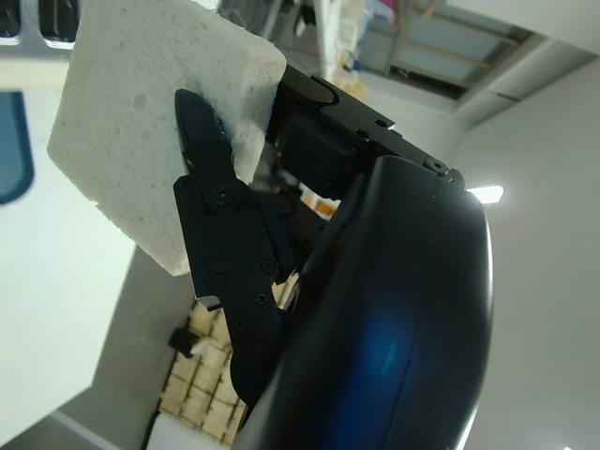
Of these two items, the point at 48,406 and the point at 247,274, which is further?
the point at 48,406

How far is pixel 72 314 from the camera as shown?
0.55 m

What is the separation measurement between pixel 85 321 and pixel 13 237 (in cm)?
29.2

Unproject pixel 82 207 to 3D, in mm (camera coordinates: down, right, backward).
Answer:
(-23, -353, -475)

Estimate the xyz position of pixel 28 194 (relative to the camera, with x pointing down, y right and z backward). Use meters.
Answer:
(-0.036, -0.355, -0.375)

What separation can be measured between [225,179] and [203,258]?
2.3cm

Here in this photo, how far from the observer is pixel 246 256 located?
0.07 metres

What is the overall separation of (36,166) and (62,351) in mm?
402

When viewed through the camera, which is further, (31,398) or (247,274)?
(31,398)

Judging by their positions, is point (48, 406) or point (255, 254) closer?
point (255, 254)

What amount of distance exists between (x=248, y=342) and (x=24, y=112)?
1.434ft

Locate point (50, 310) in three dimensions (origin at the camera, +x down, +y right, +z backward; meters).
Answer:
(0.157, -0.425, -0.489)

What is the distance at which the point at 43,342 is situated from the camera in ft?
1.64

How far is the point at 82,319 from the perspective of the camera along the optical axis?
584mm

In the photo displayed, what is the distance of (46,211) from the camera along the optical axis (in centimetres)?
41.1

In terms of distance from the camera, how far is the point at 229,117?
3.80 inches

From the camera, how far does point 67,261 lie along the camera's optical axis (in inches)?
19.16

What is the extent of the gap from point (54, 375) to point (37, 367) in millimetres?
69

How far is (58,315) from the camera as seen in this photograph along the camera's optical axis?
0.51 m

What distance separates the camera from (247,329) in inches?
2.73

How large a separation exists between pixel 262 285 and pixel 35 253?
51.6cm
